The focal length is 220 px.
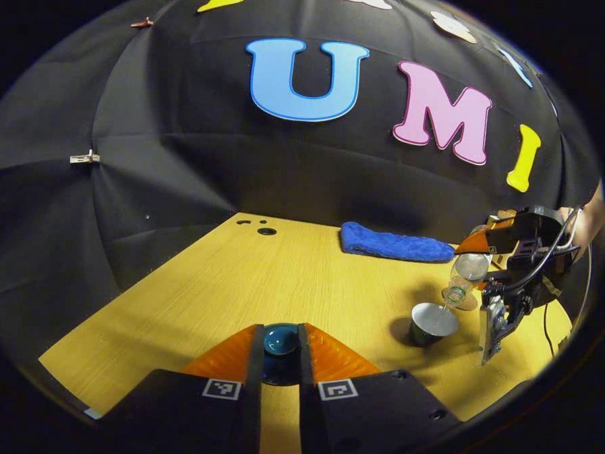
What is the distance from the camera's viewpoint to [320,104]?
0.48 m

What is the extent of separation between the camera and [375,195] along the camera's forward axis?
24.27 inches

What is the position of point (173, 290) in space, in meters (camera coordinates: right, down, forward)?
(-0.202, 0.117, 0.283)

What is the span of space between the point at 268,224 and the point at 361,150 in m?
0.38

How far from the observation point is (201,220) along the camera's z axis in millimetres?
676

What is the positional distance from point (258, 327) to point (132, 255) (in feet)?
2.10

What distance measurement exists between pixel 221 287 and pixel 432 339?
1.112 feet

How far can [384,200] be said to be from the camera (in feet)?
2.03

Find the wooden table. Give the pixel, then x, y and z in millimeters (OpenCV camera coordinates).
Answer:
(249, 278), at (-93, 106, 368)

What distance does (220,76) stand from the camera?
434 millimetres

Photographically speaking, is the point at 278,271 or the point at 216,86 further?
the point at 216,86

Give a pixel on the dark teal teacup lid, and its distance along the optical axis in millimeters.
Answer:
(280,338), 119 millimeters

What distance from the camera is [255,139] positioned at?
0.55m

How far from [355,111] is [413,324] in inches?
22.10

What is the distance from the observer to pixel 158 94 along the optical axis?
430mm

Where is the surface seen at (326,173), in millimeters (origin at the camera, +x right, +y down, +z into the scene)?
(72, -175, 596)

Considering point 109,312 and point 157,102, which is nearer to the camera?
point 109,312

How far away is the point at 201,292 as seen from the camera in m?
0.30

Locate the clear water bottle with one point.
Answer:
(462, 278)

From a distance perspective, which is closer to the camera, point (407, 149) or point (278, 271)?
point (278, 271)

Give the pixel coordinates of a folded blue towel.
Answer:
(394,245)
